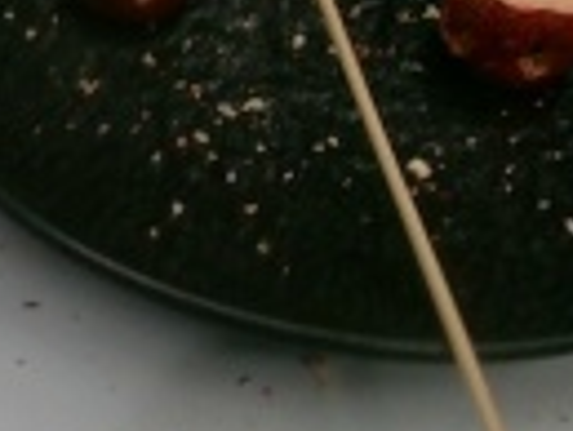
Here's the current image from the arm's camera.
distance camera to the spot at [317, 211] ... 18.7 cm.
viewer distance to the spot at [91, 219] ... 16.4 cm.
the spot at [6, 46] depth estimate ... 19.2 cm.
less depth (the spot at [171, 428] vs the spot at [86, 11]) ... The spot at [171, 428].
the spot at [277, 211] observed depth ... 18.4 cm.
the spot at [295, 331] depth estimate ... 15.7 cm.
